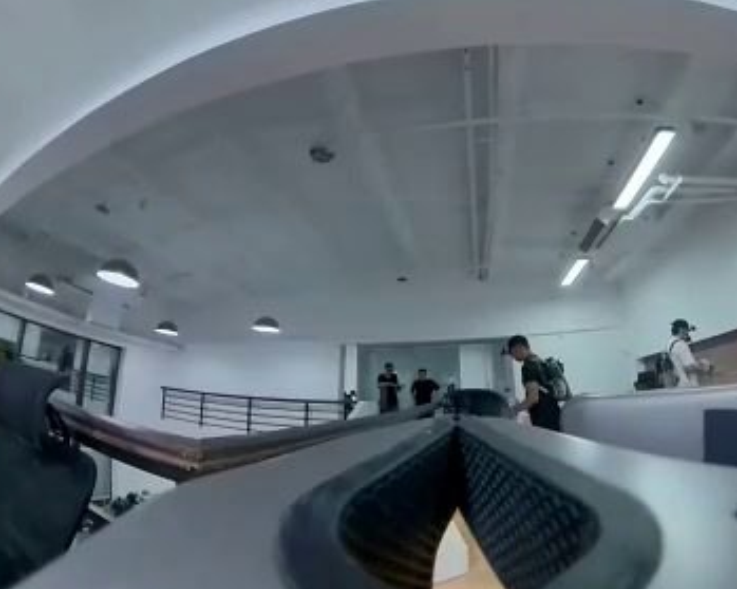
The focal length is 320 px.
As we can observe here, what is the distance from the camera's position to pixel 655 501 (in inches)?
1.79

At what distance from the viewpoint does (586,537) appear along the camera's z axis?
0.050 m

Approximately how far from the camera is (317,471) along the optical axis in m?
0.083

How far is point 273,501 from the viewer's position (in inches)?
2.85

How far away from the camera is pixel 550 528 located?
2.41 inches

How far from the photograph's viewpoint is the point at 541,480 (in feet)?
0.214
